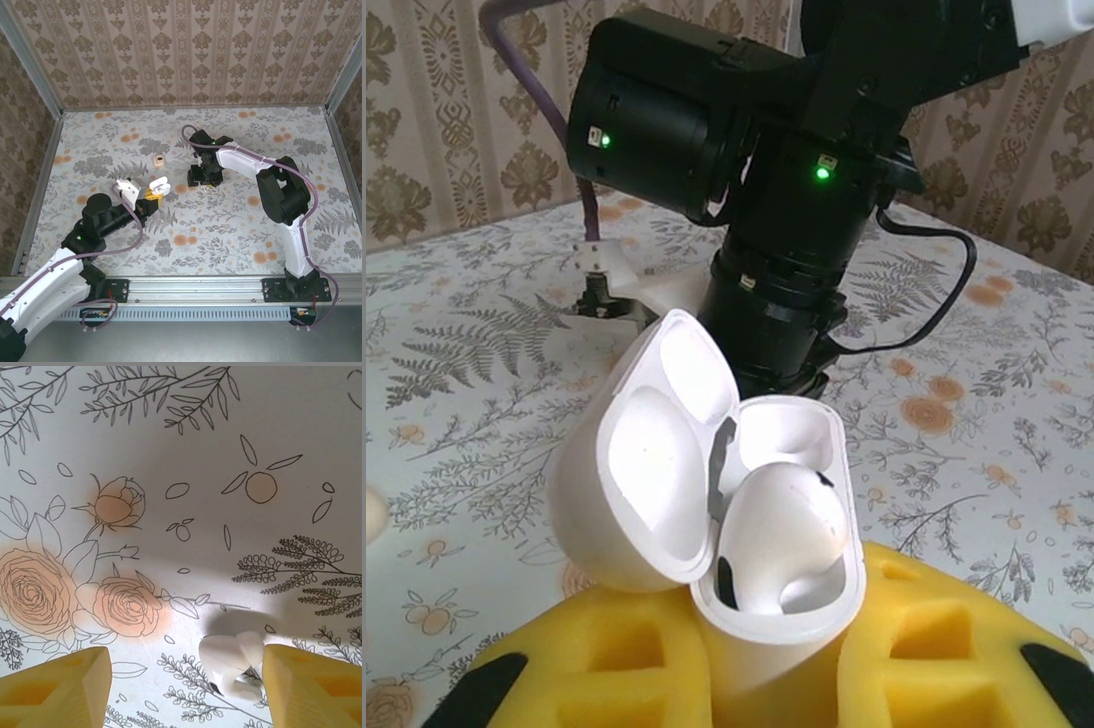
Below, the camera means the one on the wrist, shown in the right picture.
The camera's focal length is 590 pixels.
est. distance the surface at (734,659) to the tiny glossy white seated earbud at (783,523): 0.6 inches
the surface at (458,192) depth: 23.9 inches
sensor-to-tiny glossy white seated earbud at (783,523) distance: 2.6 inches
line length the surface at (458,192) to the surface at (821,316): 19.3 inches
depth reading for the surface at (821,316): 10.3 inches
the surface at (439,175) depth from viewpoint: 23.0 inches
